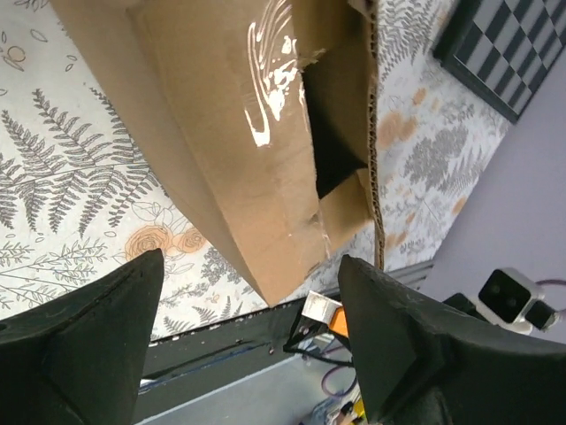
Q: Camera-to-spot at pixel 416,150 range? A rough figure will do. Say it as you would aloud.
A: Five hundred six millimetres.
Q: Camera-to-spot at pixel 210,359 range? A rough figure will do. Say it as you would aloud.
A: Four hundred forty-three millimetres.
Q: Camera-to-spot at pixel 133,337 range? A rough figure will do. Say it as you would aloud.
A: One hundred four millimetres.
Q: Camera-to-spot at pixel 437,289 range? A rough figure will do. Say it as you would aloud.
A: Eight hundred thirteen millimetres.
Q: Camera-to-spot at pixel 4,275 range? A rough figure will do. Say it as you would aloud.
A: Two hundred thirty-three millimetres.
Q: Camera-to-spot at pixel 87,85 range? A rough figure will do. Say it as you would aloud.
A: Two hundred ten millimetres.
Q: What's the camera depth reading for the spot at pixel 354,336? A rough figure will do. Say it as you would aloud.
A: One hundred thirty millimetres.
